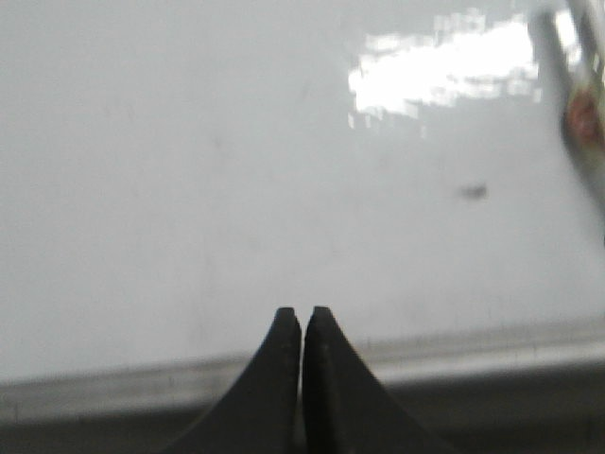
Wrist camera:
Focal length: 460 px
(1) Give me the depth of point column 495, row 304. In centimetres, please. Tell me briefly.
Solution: Maybe 22.3 centimeters.
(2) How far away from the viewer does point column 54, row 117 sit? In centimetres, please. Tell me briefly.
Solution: The depth is 27.9 centimeters.
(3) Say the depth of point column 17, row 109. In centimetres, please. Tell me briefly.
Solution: Depth: 28.4 centimeters.
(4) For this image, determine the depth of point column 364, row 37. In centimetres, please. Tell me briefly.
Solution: Approximately 26.4 centimeters.
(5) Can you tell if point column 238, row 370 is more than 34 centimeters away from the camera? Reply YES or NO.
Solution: NO
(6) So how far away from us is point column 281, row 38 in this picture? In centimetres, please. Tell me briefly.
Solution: Maybe 27.1 centimeters.
